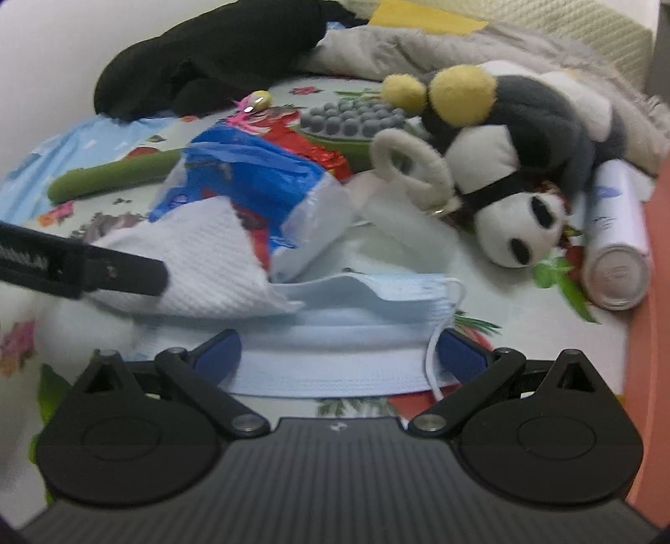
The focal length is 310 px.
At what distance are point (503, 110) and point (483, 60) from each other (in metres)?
0.348

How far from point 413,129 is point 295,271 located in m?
0.190

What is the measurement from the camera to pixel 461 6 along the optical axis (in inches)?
45.75

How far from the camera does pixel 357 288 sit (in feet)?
0.482

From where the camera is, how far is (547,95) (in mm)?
185

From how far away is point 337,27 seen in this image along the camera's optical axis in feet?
4.171

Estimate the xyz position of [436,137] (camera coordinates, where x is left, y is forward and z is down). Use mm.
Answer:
(-93, 273, -116)

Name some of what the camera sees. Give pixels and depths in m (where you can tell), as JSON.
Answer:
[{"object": "pale blue face mask", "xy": [335, 356], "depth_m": 0.151}, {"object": "white spray can", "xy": [619, 250]}, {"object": "panda plush", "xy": [519, 234], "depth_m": 0.168}, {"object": "tissue", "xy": [201, 260], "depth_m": 0.157}]

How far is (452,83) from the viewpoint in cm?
18.9

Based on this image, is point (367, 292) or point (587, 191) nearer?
point (367, 292)

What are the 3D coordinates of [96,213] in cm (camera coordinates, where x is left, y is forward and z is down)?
(25.0, 24.5, -4.6)

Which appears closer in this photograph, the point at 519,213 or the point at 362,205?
the point at 519,213

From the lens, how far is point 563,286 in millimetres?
187

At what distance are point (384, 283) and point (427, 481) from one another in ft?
0.367

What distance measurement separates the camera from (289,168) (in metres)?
0.167

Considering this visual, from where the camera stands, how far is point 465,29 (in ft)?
3.716

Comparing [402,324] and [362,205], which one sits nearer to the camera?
[402,324]

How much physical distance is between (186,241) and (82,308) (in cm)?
10.7
